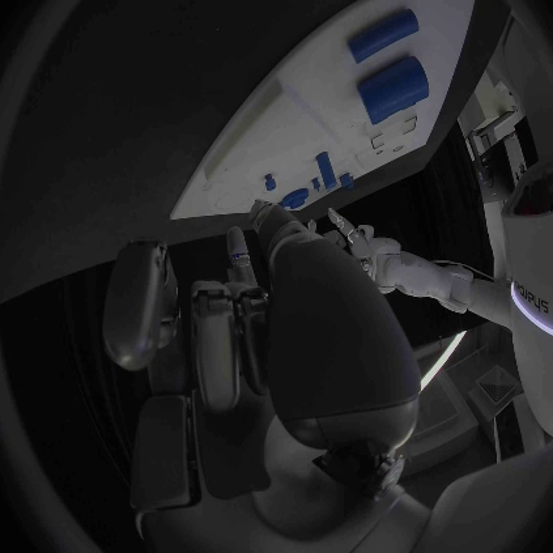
camera depth of the spot at pixel (196,225) ... 31.0 centimetres
the spot at pixel (368,96) z-depth ... 10.1 centimetres
distance camera to the spot at pixel (289,90) ... 9.8 centimetres
